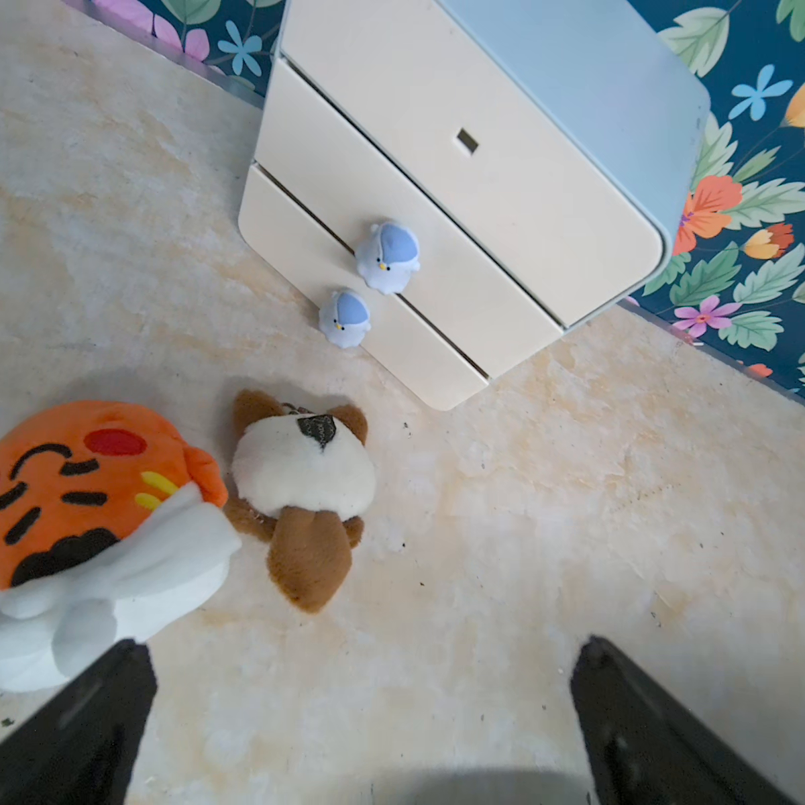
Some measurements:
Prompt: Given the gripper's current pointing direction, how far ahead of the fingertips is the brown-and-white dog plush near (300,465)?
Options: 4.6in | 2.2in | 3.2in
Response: 4.6in

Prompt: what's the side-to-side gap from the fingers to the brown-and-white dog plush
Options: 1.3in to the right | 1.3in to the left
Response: 1.3in to the left

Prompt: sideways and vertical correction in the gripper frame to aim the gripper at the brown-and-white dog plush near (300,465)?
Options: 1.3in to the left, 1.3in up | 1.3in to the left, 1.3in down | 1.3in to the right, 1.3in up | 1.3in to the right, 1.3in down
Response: 1.3in to the left, 1.3in down

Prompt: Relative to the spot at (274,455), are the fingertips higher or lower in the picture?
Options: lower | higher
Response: lower

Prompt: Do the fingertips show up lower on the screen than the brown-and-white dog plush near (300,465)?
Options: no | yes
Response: yes

